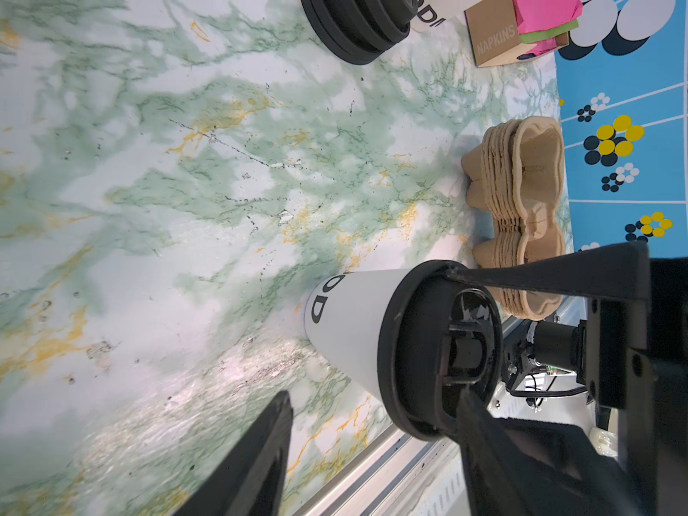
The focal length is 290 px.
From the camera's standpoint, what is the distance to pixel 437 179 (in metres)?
0.317

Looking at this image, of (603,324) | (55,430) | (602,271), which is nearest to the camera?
(602,271)

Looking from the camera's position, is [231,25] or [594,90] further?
[594,90]

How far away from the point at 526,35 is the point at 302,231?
0.406 metres

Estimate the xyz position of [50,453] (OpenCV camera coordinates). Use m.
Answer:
(-0.138, 0.086, 0.160)

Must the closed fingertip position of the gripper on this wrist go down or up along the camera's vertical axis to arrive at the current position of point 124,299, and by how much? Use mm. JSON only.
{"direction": "up", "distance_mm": 25}

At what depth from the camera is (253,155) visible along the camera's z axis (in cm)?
20.5

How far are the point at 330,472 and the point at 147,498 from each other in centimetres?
12.6

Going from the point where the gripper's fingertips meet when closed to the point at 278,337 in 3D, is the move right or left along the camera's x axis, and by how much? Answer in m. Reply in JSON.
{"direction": "left", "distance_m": 0.055}

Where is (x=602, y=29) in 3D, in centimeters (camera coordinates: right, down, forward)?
(50.9, -42.1, 49.3)

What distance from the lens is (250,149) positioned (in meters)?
0.203

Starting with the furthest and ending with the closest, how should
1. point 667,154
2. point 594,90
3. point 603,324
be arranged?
point 594,90
point 667,154
point 603,324

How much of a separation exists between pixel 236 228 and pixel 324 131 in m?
0.102

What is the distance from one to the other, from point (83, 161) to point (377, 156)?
0.202 meters

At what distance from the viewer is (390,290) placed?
0.153 m

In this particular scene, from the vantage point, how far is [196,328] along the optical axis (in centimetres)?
19.1

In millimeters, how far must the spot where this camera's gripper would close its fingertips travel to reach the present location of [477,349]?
80

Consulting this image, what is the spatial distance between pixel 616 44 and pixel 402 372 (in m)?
0.748

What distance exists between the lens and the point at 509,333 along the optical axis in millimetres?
416

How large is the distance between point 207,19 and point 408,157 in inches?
7.56

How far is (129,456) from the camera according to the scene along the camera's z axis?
17.6 cm

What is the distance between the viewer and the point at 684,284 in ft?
0.320

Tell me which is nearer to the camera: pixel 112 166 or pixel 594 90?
pixel 112 166

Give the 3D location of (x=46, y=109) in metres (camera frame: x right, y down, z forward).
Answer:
(-0.143, -0.067, 0.151)

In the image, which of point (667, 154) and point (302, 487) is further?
point (667, 154)

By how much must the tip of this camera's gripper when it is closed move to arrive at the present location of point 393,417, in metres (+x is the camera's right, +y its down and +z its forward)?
(0.015, 0.026, 0.043)

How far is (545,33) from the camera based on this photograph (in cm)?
38.7
